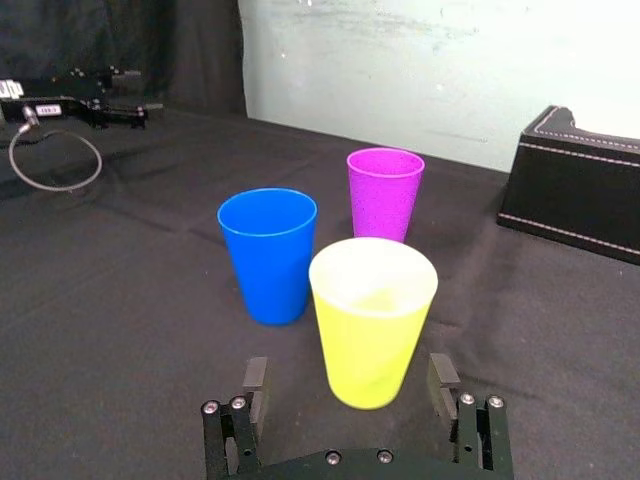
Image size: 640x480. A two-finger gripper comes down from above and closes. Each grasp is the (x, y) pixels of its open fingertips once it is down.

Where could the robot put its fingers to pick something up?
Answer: [[291, 305], [449, 322]]

